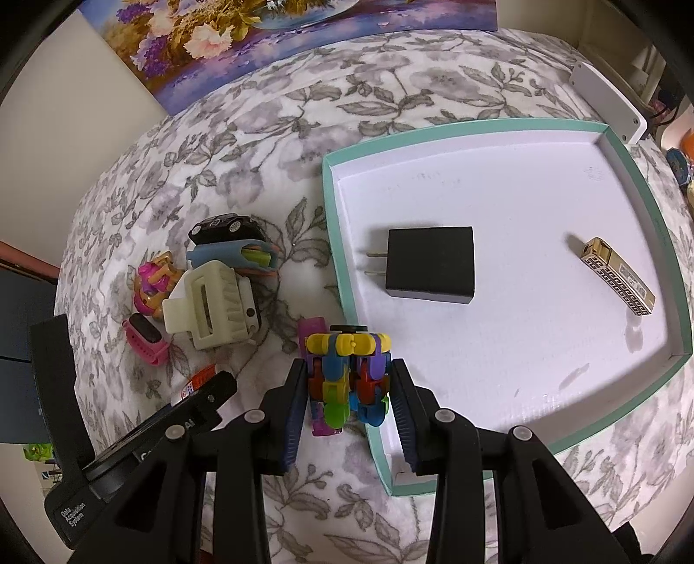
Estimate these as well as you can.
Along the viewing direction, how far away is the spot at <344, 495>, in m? 0.156 meters
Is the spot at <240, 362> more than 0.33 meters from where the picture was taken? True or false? False
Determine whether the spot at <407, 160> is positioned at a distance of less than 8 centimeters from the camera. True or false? False
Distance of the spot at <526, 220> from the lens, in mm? 157 millimeters
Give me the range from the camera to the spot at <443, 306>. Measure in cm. 16.4 centimeters
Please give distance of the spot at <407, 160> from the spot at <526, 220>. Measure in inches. 4.1 inches
